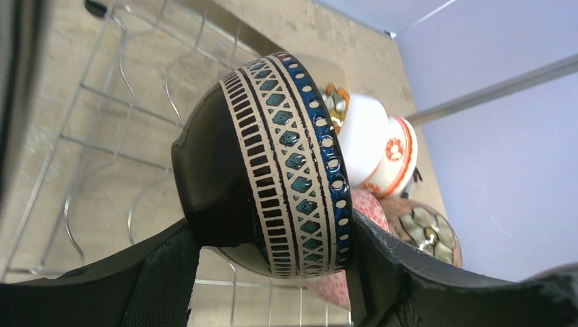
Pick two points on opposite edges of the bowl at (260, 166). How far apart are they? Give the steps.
Real size ~ 6.5 cm
Edges: (179, 195), (340, 153)
Size in pixels = sqrt((340 - 179)**2 + (195 - 153)**2) = 166 px
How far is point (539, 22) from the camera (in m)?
0.580
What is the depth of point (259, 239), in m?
0.108
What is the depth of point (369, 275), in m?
0.112
